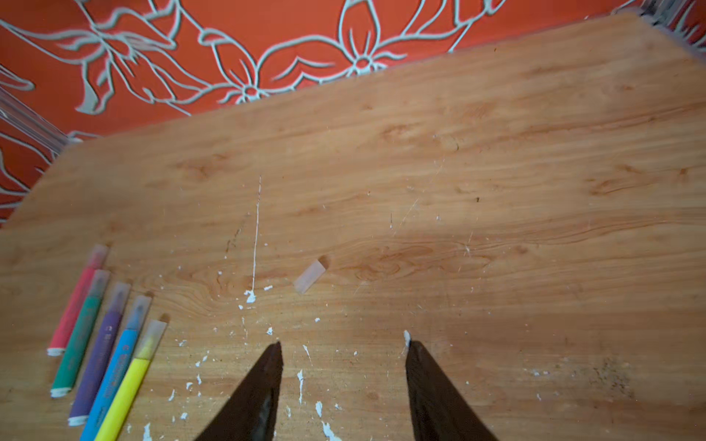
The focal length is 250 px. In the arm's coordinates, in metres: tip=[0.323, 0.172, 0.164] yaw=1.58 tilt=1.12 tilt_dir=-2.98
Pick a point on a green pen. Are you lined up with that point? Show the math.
Green pen: pixel (67, 372)
Going straight down, the gripper lands at: (391, 381)
Error right in the picture ~ -0.349 m
Error up in the picture ~ 0.013 m
Picture right, in the arm's axes = (cos(yaw), sin(yaw)) = (cos(1.58), sin(1.58)) = (-0.009, 1.000)
Picture up, in the arm's axes = (-sin(yaw), cos(yaw)) = (-1.000, -0.009)
Move = error right * picture right + error up * picture up = -0.349 * (-0.009, 1.000) + 0.013 * (-1.000, -0.009) = (-0.010, -0.349) m
Target = tip + move = (0.323, 0.172) + (-0.010, -0.349) = (0.313, -0.177) m
Distance to move = sqrt((-0.010)**2 + (-0.349)**2) = 0.349 m
Lined up (within 0.02 m)? 0.349 >= 0.02, so no
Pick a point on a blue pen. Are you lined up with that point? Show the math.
Blue pen: pixel (128, 337)
Going straight down, the gripper lands at: (391, 381)
Error right in the picture ~ -0.282 m
Error up in the picture ~ 0.043 m
Picture right, in the arm's axes = (cos(yaw), sin(yaw)) = (cos(1.58), sin(1.58)) = (-0.009, 1.000)
Picture up, in the arm's axes = (-sin(yaw), cos(yaw)) = (-1.000, -0.009)
Move = error right * picture right + error up * picture up = -0.282 * (-0.009, 1.000) + 0.043 * (-1.000, -0.009) = (-0.040, -0.282) m
Target = tip + move = (0.323, 0.172) + (-0.040, -0.282) = (0.283, -0.110) m
Distance to move = sqrt((-0.040)**2 + (-0.282)**2) = 0.285 m
Lined up (within 0.02 m)? 0.285 >= 0.02, so no
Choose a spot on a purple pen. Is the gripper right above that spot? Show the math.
Purple pen: pixel (99, 359)
Going straight down, the gripper lands at: (391, 381)
Error right in the picture ~ -0.314 m
Error up in the picture ~ 0.024 m
Picture right, in the arm's axes = (cos(yaw), sin(yaw)) = (cos(1.58), sin(1.58)) = (-0.009, 1.000)
Picture up, in the arm's axes = (-sin(yaw), cos(yaw)) = (-1.000, -0.009)
Move = error right * picture right + error up * picture up = -0.314 * (-0.009, 1.000) + 0.024 * (-1.000, -0.009) = (-0.021, -0.314) m
Target = tip + move = (0.323, 0.172) + (-0.021, -0.314) = (0.302, -0.142) m
Distance to move = sqrt((-0.021)**2 + (-0.314)**2) = 0.315 m
Lined up (within 0.02 m)? 0.315 >= 0.02, so no
